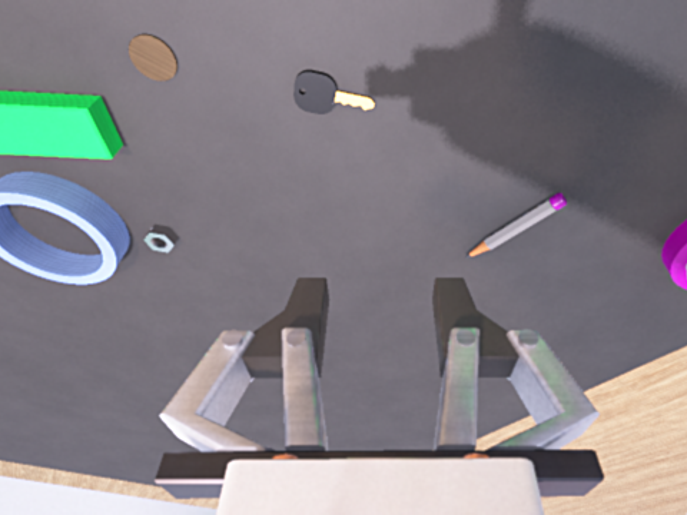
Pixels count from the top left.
Q: From the camera, how far is the coin near [152, 57]? In mm, please.
A: 246
Q: Which is farther away in this picture, the block near [43, 123] or the nut near [163, 241]?
A: nut
Q: Give an estimate of the distance between the nut near [163, 241] and the block near [43, 123]. In mm, please.
A: 115
Q: Quick one: depth of the key near [324, 93]? In mm, please.
A: 248
Q: What's the distance between the key near [324, 93] and the pencil near [520, 223]? In mm, please.
A: 165
Q: Range to the pencil near [520, 223]? In mm, please.
A: 299
Q: Give me the depth of the spot at pixel [517, 281]. In mm, please.
A: 357
